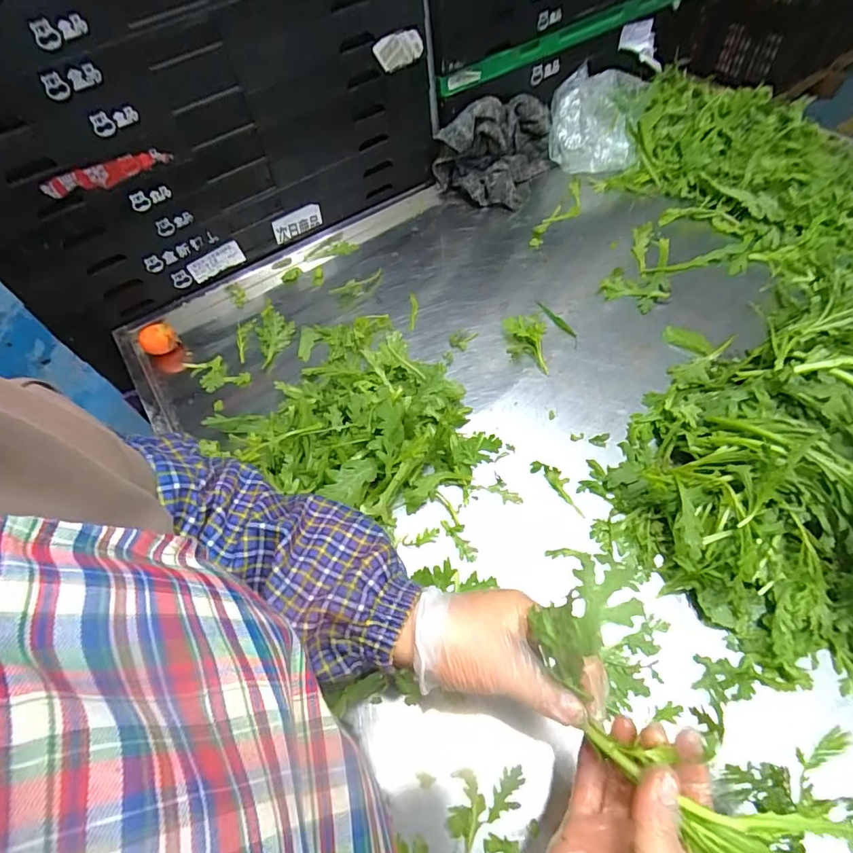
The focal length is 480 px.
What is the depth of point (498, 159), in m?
0.709
